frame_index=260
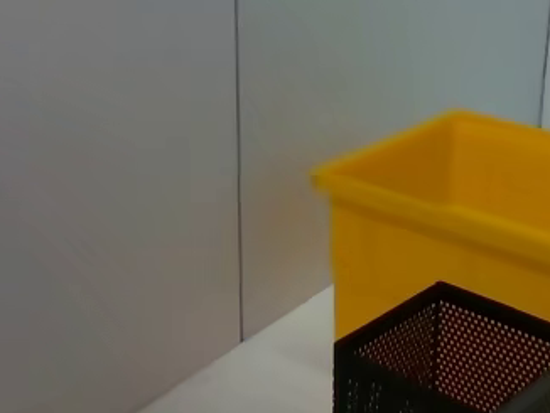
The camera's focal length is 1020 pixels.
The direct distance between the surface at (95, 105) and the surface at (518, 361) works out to 22.2 cm.
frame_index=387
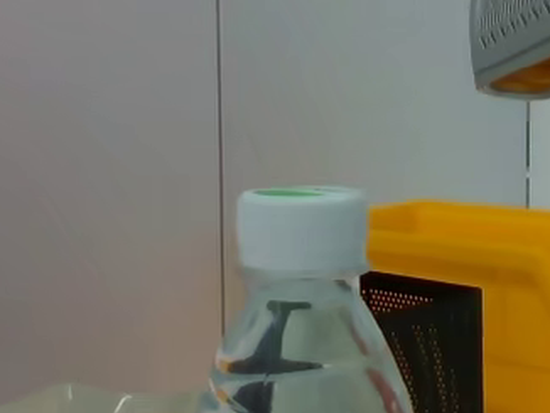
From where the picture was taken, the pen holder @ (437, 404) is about 45.0 cm away.
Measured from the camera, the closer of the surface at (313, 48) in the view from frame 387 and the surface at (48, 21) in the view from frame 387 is the surface at (48, 21) in the view from frame 387.
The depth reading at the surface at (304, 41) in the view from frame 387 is 71.3 cm.
